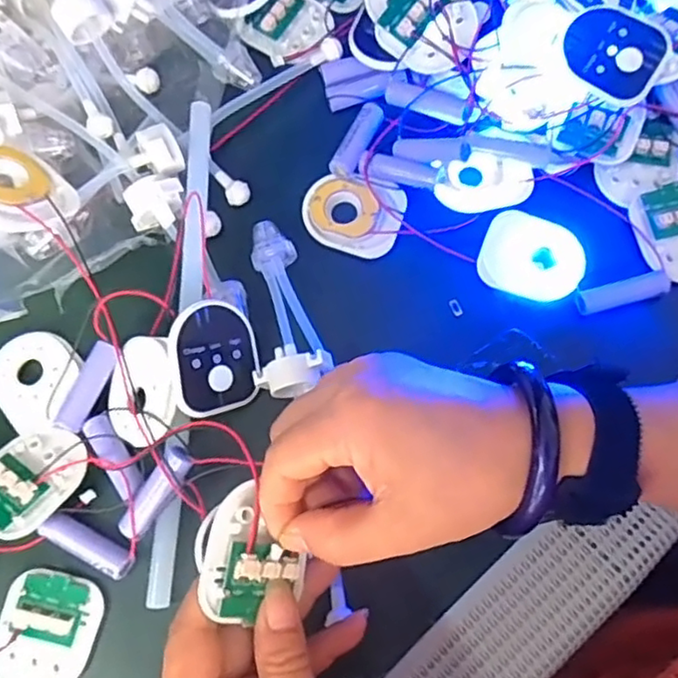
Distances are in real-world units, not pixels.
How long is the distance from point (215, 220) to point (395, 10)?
0.160 m

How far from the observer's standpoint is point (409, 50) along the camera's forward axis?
14.70 inches

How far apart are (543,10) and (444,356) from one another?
20.1 centimetres

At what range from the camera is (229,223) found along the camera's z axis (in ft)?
1.262

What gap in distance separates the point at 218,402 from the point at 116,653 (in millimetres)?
134

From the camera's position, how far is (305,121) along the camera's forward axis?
0.405 m

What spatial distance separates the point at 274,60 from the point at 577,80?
0.598ft

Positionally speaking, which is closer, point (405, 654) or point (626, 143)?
point (405, 654)

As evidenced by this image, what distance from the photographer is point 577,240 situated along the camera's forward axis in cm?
35.7

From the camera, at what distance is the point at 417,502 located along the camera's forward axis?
22.6cm

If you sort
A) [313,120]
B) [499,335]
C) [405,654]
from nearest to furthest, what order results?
[405,654] → [499,335] → [313,120]

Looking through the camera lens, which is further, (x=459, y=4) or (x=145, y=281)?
(x=145, y=281)

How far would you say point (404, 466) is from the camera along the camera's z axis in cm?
22.4

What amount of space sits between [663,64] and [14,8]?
378 millimetres

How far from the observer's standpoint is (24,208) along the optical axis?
33.1 cm

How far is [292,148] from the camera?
0.401 meters

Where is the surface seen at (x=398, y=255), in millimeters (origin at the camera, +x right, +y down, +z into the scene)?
(35, -48, 369)

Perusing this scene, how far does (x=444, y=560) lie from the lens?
0.315 meters

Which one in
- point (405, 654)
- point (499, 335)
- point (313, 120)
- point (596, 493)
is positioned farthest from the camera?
point (313, 120)

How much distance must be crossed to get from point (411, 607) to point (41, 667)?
184mm

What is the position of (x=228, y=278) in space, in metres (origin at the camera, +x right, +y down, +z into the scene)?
(-0.061, -0.034, 0.366)

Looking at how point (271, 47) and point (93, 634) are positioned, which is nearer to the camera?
point (93, 634)

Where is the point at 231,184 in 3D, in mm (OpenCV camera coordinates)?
(-62, -90, 383)
